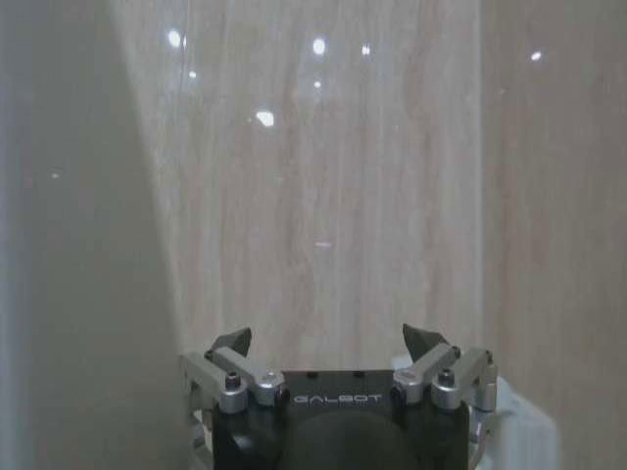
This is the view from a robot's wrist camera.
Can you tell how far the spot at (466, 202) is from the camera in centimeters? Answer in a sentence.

The camera is separated from the spot at (466, 202) by 39.6 cm.

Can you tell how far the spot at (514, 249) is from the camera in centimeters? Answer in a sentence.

The camera is separated from the spot at (514, 249) by 34.6 cm.

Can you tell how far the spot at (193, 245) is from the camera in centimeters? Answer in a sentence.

The camera is separated from the spot at (193, 245) by 38.7 cm.

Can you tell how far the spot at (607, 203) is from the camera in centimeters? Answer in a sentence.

The camera is separated from the spot at (607, 203) by 23.8 cm.

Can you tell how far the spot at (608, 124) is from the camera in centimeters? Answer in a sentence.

The camera is separated from the spot at (608, 124) by 23.9 cm.

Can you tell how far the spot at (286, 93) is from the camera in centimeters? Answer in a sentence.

The camera is separated from the spot at (286, 93) by 41.2 cm.

